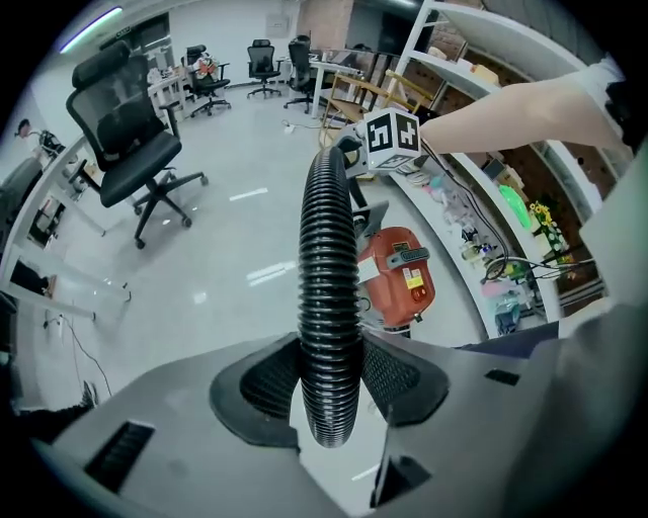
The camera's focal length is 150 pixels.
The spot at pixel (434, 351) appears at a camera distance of 7 cm.
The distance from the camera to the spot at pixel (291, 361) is 9 cm.
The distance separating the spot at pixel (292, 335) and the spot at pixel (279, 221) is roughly 86 cm.
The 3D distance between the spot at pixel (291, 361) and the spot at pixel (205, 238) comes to 96 cm.
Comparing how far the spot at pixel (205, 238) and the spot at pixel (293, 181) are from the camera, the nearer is the spot at pixel (205, 238).
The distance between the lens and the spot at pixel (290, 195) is 97 cm.
